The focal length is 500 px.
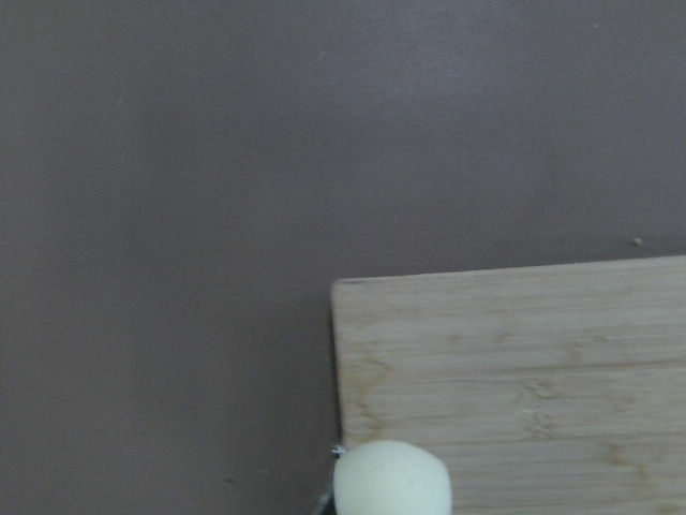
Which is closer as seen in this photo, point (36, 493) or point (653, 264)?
point (653, 264)

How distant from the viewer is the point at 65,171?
0.759 feet

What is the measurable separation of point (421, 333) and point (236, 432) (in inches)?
3.57

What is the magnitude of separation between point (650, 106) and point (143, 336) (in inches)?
9.68

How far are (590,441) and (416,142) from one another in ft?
0.457

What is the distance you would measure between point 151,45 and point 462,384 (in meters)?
0.208

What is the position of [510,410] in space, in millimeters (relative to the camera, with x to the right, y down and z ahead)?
(63, 58, 188)

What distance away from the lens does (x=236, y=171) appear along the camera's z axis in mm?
226

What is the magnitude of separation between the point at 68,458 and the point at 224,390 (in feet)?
0.247

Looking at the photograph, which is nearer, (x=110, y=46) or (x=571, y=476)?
(x=571, y=476)

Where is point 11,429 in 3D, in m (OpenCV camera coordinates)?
(-0.148, 0.077, 0.219)

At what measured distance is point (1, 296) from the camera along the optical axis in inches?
8.90

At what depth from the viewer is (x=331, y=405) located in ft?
0.686

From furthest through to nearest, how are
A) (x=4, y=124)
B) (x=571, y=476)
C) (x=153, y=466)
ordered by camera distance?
1. (x=4, y=124)
2. (x=153, y=466)
3. (x=571, y=476)

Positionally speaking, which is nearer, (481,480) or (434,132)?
(481,480)

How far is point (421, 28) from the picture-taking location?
229mm

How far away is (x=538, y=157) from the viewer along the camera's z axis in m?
0.218

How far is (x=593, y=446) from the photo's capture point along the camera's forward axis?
18.4 cm

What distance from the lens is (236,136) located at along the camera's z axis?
228 millimetres

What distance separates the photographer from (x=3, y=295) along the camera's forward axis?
0.226 meters

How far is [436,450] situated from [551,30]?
0.189 meters

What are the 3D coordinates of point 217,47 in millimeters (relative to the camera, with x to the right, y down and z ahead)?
(-60, -98, 234)

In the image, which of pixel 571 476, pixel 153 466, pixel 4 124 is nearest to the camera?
pixel 571 476
